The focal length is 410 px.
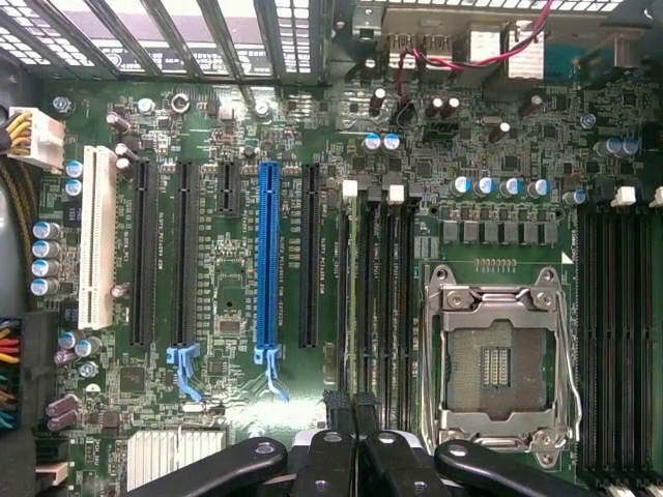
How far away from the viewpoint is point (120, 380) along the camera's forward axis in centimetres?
20.2

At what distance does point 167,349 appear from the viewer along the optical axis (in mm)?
191

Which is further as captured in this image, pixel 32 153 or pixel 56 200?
pixel 56 200

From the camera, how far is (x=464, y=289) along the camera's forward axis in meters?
0.206

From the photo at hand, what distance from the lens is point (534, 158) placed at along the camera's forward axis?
8.43 inches

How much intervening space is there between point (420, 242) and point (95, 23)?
17.1 centimetres

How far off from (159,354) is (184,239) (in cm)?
5.9

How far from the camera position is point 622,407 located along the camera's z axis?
0.687 feet

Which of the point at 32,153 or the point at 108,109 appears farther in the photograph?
the point at 108,109

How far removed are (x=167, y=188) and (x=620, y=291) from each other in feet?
0.788

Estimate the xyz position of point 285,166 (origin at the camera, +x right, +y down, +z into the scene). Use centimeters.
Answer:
(-2.3, -4.5, 20.9)

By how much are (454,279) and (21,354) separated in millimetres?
206

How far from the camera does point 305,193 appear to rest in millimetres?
205

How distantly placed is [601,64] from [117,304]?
27.1 centimetres

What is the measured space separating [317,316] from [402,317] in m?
0.043

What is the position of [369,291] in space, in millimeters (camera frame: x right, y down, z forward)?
(19, 19, 206)

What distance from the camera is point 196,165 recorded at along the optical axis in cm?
20.3

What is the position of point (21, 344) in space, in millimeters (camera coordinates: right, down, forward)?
(-137, 40, 179)

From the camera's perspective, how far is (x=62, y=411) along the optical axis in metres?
0.193

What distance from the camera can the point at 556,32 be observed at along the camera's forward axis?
0.627ft
